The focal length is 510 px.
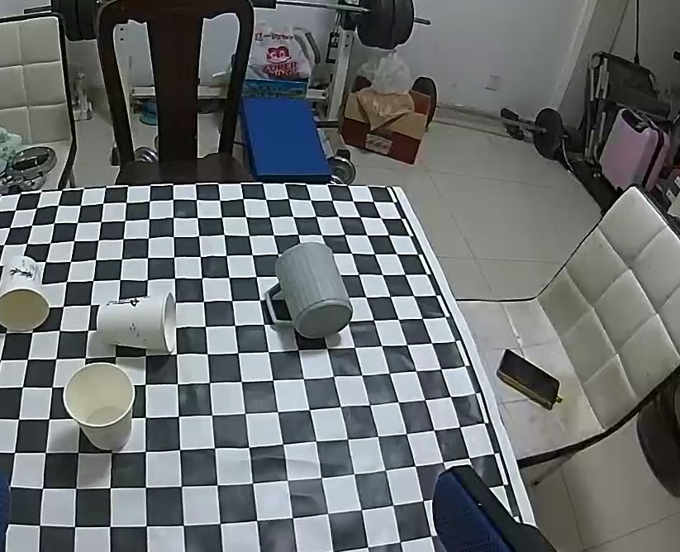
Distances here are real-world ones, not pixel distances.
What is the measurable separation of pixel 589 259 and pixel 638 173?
1694 mm

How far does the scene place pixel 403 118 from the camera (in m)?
2.24

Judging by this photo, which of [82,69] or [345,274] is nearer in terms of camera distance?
[345,274]

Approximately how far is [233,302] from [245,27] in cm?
91.4

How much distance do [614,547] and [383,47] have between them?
2.06 m

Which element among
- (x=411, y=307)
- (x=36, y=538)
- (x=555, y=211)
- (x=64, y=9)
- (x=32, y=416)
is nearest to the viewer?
(x=36, y=538)

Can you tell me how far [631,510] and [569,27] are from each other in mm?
2539

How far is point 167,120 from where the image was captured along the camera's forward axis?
4.330ft

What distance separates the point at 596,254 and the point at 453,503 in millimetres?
1144

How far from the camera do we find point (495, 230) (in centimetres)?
220.8

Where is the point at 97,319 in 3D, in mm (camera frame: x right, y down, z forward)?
(-282, 49, 548)

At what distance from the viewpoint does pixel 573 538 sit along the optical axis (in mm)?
1253

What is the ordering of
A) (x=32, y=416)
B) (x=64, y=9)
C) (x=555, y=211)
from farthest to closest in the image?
(x=555, y=211), (x=64, y=9), (x=32, y=416)

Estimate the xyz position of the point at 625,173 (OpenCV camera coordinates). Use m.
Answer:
(1.599, -0.575, 2.449)

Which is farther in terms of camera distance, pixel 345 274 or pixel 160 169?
pixel 160 169

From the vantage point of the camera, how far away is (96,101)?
2202 mm

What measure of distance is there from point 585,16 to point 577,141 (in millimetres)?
775

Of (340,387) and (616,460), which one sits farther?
(616,460)

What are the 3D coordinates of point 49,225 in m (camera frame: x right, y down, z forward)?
(-0.444, -0.088, 0.699)

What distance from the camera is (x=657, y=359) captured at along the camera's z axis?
0.92m

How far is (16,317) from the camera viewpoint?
0.54m

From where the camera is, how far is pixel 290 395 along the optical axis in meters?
0.59

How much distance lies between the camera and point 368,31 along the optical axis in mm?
2025
